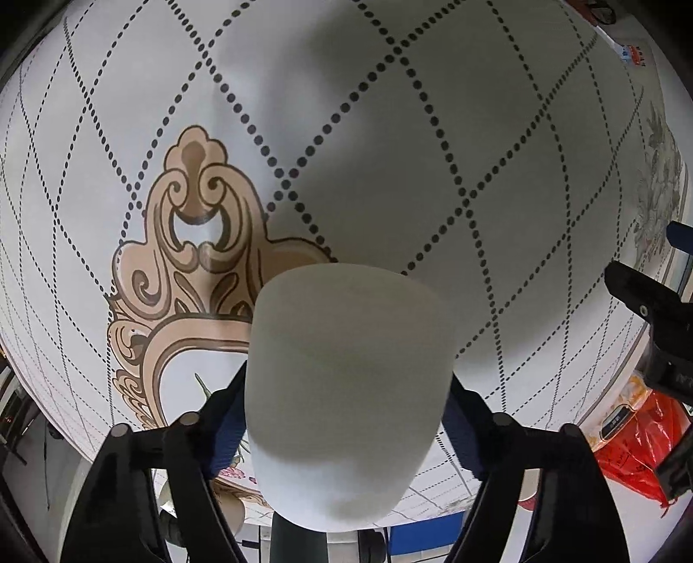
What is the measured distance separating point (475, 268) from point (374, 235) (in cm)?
5.3

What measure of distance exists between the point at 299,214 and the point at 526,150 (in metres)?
0.11

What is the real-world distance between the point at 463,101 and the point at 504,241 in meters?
0.07

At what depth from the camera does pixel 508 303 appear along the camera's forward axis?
0.421 ft

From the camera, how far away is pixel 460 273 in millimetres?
119

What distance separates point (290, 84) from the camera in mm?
76

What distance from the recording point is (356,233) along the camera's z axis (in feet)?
0.36

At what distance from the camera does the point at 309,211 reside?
0.339ft

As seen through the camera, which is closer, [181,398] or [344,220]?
[344,220]

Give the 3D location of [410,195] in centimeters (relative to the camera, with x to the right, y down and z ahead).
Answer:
(2.7, -3.9, 10.1)

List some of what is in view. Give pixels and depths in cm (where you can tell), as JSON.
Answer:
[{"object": "white cup", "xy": [346, 389]}, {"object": "tablecloth", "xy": [476, 129], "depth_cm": 8.6}, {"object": "red plastic bag", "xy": [640, 441]}]

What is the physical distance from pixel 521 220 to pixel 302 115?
109mm

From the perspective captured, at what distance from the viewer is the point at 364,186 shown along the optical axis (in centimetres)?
9.9

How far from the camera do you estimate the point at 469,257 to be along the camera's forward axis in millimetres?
115

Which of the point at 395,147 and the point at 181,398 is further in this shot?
the point at 181,398

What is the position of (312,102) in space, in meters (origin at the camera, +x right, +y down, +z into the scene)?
(-0.012, -0.071, 0.081)

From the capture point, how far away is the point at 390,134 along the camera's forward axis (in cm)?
8.8
